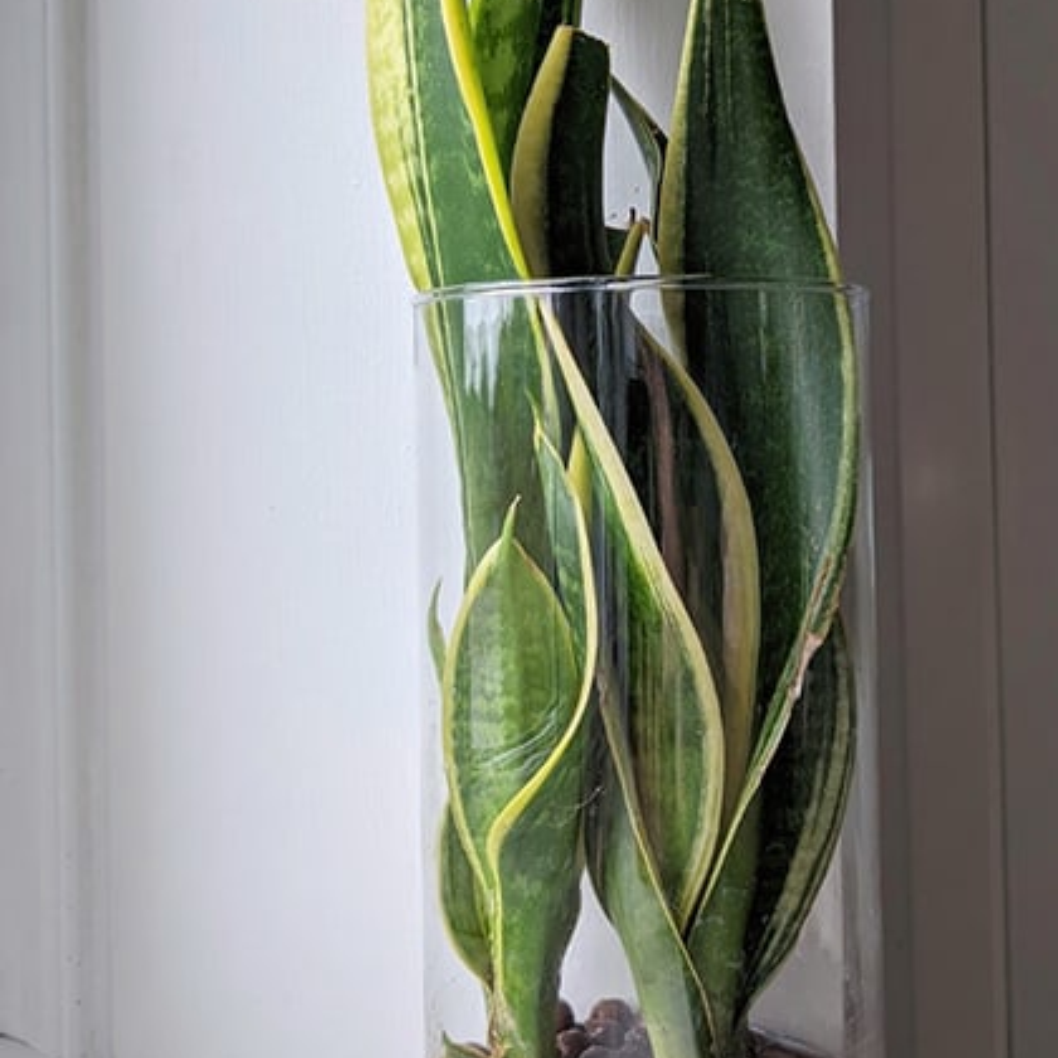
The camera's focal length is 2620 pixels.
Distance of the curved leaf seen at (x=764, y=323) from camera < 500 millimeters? no
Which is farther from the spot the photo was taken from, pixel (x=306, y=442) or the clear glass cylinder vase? pixel (x=306, y=442)
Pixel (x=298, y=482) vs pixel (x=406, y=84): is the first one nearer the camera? no
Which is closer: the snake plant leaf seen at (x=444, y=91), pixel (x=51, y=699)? the snake plant leaf seen at (x=444, y=91)
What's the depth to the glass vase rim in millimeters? 684 millimeters
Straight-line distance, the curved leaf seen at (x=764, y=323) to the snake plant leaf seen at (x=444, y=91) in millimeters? 108 millimeters
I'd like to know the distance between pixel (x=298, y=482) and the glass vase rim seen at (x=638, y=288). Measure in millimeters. 193 millimeters
